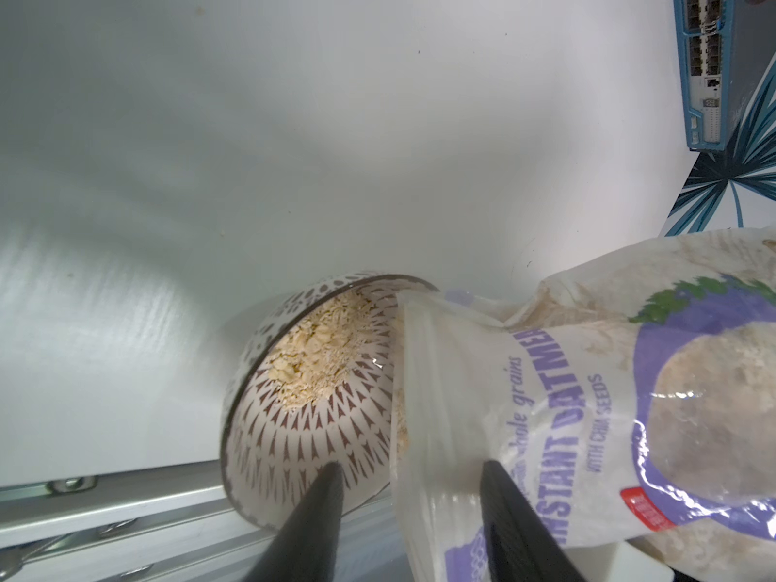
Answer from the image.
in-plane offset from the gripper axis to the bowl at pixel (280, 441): Left by 6.2 centimeters and down by 4.3 centimeters.
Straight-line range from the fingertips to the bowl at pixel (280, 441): 8.9 centimeters.
